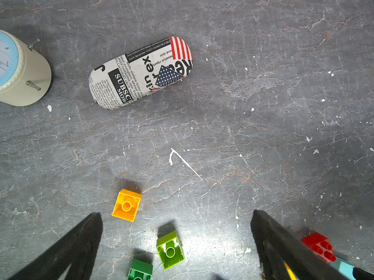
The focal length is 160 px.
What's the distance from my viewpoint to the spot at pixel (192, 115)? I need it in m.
0.26m
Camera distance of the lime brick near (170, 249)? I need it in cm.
23cm
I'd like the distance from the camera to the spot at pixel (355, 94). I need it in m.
0.31m
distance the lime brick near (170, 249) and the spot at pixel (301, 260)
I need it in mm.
204mm
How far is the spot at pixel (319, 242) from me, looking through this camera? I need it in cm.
26cm
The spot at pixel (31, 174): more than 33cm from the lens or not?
No
